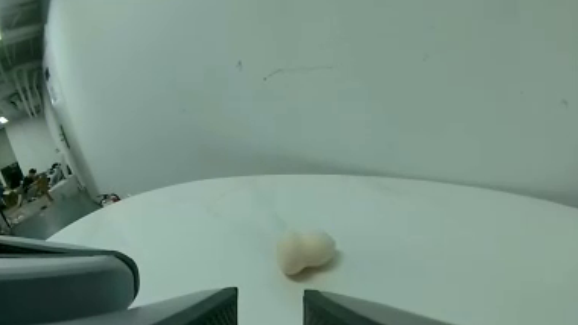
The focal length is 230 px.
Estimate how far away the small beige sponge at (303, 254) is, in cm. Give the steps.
Real size ~ 5.1 cm
Endpoints: (277, 254), (333, 254)
Apparent size = 333 - 277 = 56 px
Depth = focal length * real size / apparent size = 230 * 5.1 / 56 = 20.9 cm
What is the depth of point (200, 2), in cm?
40.3
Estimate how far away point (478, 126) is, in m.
0.23
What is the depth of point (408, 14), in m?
0.23
